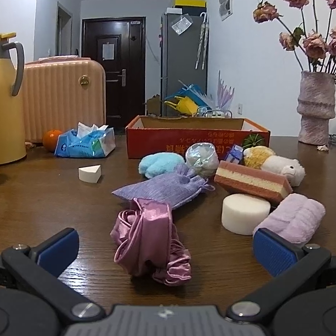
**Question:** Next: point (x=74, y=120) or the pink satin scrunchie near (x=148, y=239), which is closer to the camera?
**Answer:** The pink satin scrunchie near (x=148, y=239)

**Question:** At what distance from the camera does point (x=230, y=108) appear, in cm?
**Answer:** 234.3 cm

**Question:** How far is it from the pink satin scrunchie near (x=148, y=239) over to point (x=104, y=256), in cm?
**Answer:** 8.6 cm

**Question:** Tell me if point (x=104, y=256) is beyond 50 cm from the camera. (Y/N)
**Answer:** N

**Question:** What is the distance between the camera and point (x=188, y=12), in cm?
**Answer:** 296.7 cm

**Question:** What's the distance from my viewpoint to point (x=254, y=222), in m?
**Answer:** 0.302 m

